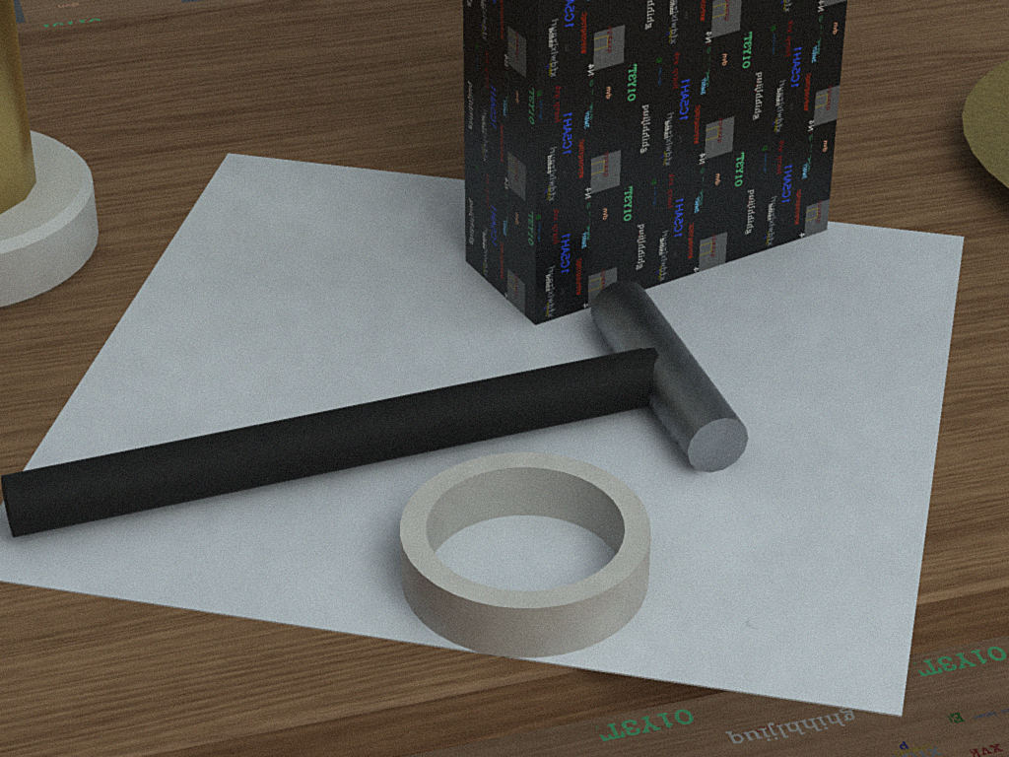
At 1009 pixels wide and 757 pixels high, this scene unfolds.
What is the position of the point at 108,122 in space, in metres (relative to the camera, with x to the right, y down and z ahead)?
(-0.202, -0.131, 1.232)

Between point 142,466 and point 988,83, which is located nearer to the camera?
point 142,466

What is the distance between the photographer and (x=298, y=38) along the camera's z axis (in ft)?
4.296

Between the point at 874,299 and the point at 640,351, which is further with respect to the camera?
the point at 874,299

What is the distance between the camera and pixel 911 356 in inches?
41.59

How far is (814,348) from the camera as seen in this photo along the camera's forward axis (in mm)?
1061

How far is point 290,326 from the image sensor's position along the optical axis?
1.076m

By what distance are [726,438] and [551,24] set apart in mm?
185

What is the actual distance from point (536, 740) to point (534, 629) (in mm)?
1071

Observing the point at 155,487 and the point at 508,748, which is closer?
the point at 155,487

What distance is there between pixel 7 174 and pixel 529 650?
1.177 ft

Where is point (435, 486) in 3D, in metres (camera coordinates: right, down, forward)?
(-0.027, 0.042, 0.940)

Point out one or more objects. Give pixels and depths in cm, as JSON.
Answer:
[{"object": "hammer", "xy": [404, 427], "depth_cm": 97.8}]

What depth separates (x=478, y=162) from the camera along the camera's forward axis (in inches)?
42.40

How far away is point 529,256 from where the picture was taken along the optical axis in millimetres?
1060

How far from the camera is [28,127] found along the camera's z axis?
109.5 centimetres

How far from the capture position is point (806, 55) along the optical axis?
1078 mm

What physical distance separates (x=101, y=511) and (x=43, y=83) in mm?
390
